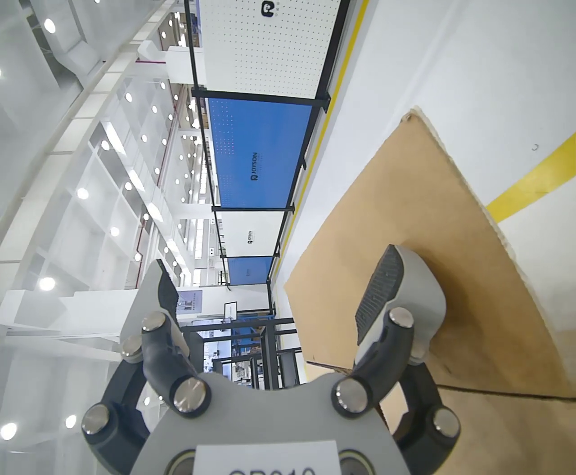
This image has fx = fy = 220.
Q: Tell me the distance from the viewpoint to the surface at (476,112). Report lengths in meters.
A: The camera is 0.731 m from the surface at (476,112).
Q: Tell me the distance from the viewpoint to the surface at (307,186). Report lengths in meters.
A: The camera is 2.580 m from the surface at (307,186).
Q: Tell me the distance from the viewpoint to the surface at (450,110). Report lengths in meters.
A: The camera is 0.834 m from the surface at (450,110).
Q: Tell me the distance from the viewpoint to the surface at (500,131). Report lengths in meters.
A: The camera is 0.663 m from the surface at (500,131).
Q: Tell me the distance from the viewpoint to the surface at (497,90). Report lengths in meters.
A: The camera is 0.651 m from the surface at (497,90).
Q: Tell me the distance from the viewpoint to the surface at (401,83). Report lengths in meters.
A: The camera is 1.078 m from the surface at (401,83).
